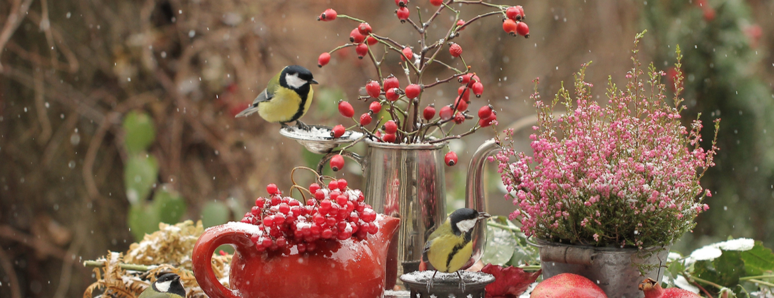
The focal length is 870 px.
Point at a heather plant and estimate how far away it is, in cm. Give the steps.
Location: (610, 165)
Edges: (506, 196), (715, 137)
Size in pixels = √((715 − 506)² + (196 − 137)²) = 217 px
Actual size ≈ 25.1 cm
Distance from the camera = focal length × actual size / size in pixels = 870 × 25.1 / 217 = 100.6 cm
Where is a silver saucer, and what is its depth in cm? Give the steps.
Location: (319, 138)
Edges: (279, 133), (361, 136)
Size in pixels = √((361 − 279)² + (136 − 133)²) = 82 px
Actual size ≈ 10.6 cm
Distance from the camera = focal length × actual size / size in pixels = 870 × 10.6 / 82 = 112.5 cm
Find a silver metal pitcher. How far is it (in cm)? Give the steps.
Location: (417, 195)
Edges: (365, 141), (477, 260)
Size in pixels = √((477 − 365)² + (260 − 141)²) = 163 px
Actual size ≈ 20.7 cm
Distance from the camera = focal length × actual size / size in pixels = 870 × 20.7 / 163 = 110.5 cm
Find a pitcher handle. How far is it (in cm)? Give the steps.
Location: (477, 193)
Edges: (473, 262), (487, 140)
Size in pixels = √((487 − 473)² + (262 − 140)²) = 123 px
Actual size ≈ 15.9 cm
Distance from the camera = focal length × actual size / size in pixels = 870 × 15.9 / 123 = 112.5 cm
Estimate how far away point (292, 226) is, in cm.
95.0
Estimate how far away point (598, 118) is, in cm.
103.8
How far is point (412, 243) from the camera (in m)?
1.098
